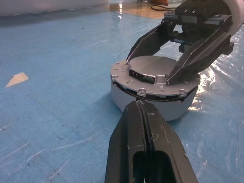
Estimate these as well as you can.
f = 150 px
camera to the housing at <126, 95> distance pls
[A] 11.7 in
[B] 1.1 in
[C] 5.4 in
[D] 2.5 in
[C]

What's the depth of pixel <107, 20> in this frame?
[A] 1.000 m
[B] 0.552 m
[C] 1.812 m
[B]

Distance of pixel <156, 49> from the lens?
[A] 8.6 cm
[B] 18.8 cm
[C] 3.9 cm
[B]

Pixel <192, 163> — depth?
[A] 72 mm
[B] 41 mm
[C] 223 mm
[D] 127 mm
[D]

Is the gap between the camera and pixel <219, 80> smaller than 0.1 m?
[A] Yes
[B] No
[B]

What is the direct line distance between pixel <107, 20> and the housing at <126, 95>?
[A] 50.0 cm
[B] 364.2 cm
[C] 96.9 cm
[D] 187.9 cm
[A]

